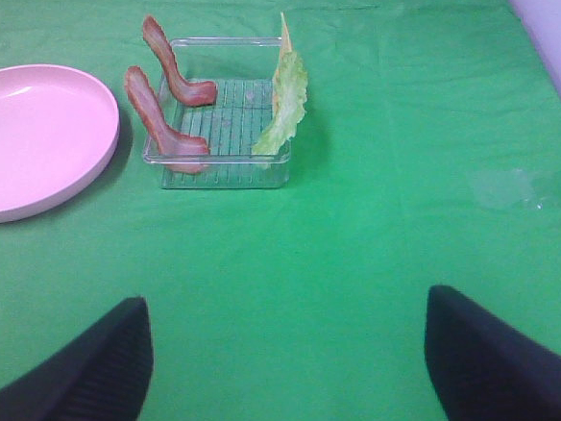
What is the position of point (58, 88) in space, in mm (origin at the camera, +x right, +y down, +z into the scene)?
(-246, -135, 533)

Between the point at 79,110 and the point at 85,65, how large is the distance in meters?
0.09

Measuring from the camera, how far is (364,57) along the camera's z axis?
1.928ft

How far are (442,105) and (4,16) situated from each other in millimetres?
578

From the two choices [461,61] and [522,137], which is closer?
[522,137]

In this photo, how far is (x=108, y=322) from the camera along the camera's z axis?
0.10m

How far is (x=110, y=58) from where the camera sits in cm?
58.6

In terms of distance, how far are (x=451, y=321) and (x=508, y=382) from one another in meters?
0.02

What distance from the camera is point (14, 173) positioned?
46.0 centimetres

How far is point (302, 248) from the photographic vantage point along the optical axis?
1.361 feet

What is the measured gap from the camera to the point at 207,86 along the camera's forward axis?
1.748 feet

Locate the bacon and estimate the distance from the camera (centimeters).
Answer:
(161, 121), 45.5 centimeters

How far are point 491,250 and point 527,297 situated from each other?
0.156ft

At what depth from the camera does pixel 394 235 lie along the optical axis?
0.42 meters

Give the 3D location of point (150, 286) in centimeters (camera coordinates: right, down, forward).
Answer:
(-10.5, 6.2, 39.1)

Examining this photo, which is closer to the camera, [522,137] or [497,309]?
[497,309]

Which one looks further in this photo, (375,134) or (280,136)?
(375,134)

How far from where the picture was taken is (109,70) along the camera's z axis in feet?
1.88
